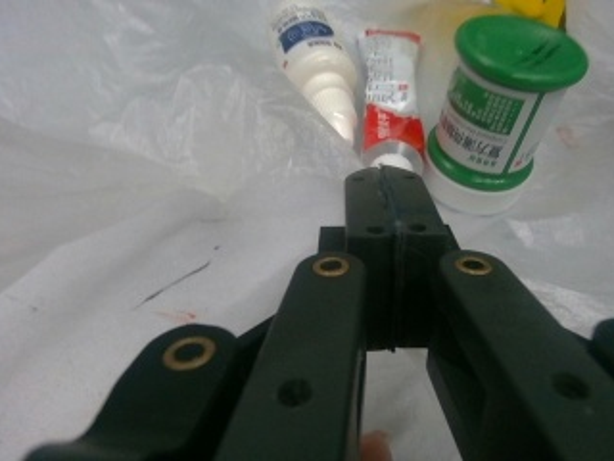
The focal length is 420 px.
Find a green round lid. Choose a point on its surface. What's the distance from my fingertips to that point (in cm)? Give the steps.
Where the fingertips would meet: at (375, 212), depth ≈ 10.8 cm
Green round lid: at (522, 52), depth ≈ 12.5 cm
Ahead = object depth - fingertip depth = 12.5 - 10.8 = 1.7 cm
Right of the fingertips ≈ 4.5 cm
Down from the fingertips ≈ -4.9 cm
Total distance = sqrt(ahead^2 + right^2 + down^2) = sqrt(1.7^2 + 4.5^2 + (-4.9)^2) = 6.9 cm
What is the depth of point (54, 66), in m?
0.183
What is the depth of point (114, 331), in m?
0.118
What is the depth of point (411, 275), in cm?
8.6
